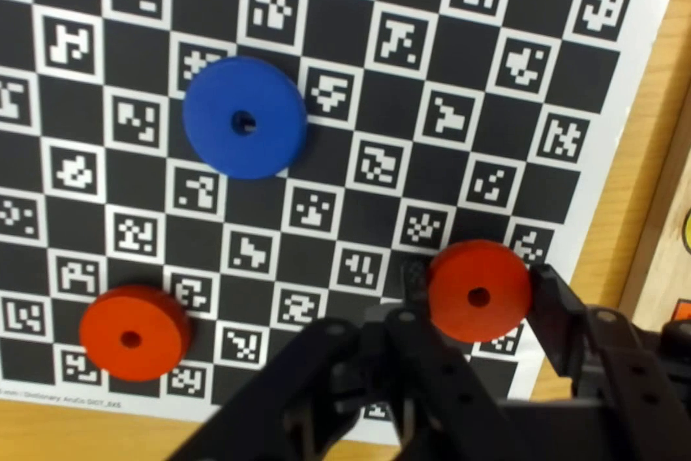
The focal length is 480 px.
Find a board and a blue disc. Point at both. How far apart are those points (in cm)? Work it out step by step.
Board: pixel (466, 86), depth ≈ 15.5 cm
Blue disc: pixel (246, 122), depth ≈ 15.5 cm
Difference in the image plane ≈ 7.2 cm
Depth difference = 15.5 - 15.5 = 0.0 cm
Distance = sqrt(difference in the image plane^2 + depth difference^2) = sqrt(7.2^2 + 0.0^2) = 7.2 cm
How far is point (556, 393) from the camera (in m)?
0.210
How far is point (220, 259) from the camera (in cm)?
17.3
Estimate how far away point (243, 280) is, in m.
0.176
